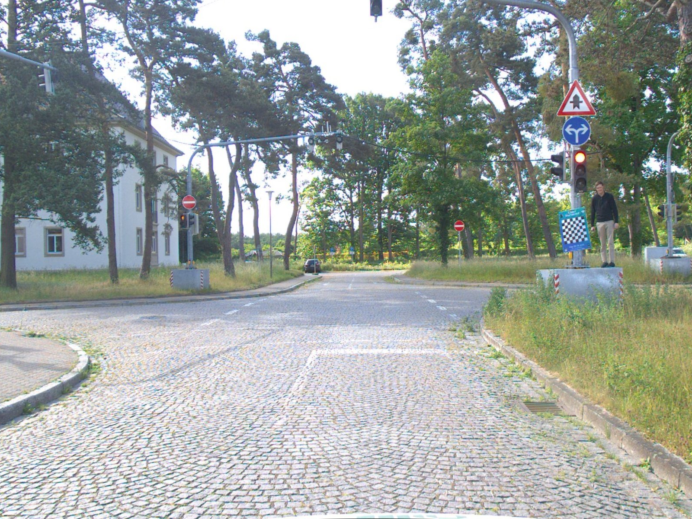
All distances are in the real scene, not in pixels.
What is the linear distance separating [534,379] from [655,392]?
104 inches

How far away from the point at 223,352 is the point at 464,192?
1257 inches

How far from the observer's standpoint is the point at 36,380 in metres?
9.44

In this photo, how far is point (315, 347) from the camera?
468 inches

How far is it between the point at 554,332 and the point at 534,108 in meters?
34.7

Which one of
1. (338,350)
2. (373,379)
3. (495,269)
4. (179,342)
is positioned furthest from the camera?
(495,269)

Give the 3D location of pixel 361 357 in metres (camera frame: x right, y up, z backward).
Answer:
(0.24, -1.42, -10.69)

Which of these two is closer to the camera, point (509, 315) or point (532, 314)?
point (532, 314)

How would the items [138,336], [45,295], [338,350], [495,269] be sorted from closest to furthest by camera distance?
[338,350]
[138,336]
[45,295]
[495,269]

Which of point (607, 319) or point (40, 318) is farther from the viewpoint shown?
point (40, 318)

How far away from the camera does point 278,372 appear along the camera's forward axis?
9.48 meters

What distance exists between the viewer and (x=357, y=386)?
835cm

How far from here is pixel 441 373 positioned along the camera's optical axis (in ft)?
30.0

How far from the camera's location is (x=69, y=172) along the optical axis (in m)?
29.2

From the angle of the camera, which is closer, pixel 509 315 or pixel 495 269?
pixel 509 315

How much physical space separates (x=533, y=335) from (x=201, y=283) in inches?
913

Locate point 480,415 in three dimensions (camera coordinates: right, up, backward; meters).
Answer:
(1.32, -1.46, -6.80)

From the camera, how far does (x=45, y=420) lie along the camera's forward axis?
760cm

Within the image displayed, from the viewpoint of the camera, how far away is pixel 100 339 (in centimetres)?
1575

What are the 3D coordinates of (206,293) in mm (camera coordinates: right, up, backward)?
(-6221, -1428, -31402)

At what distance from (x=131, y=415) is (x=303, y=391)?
188 centimetres

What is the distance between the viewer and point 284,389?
8247 millimetres

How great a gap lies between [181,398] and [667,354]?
538 cm
